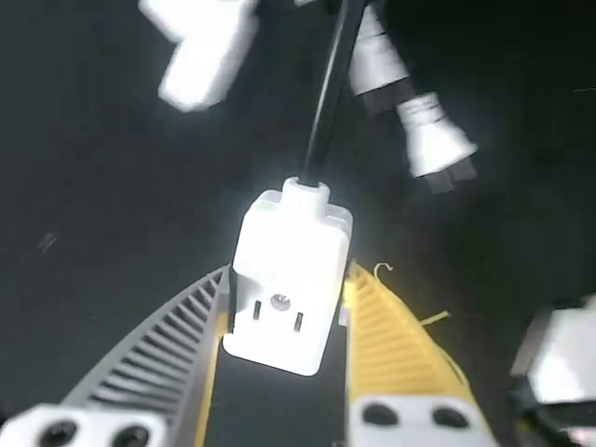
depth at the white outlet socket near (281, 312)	135 millimeters
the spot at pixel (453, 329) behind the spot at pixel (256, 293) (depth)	126 millimeters
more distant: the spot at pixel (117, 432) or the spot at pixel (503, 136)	the spot at pixel (503, 136)
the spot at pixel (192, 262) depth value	295 millimeters
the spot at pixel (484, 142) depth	223 millimeters
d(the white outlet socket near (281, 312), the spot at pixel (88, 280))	249 millimeters
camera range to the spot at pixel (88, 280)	330 millimeters
